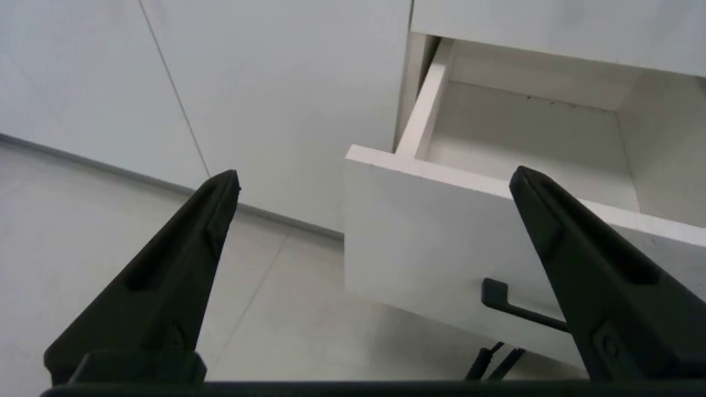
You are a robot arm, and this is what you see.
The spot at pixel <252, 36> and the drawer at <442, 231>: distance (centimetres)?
37.3 cm
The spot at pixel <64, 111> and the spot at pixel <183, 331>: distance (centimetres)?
88.4 cm
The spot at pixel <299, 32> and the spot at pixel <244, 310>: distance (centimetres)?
51.7 cm
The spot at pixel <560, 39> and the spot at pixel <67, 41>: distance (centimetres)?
73.6 cm
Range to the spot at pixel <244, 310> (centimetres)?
70.6 cm
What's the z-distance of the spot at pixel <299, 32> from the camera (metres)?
0.455 m
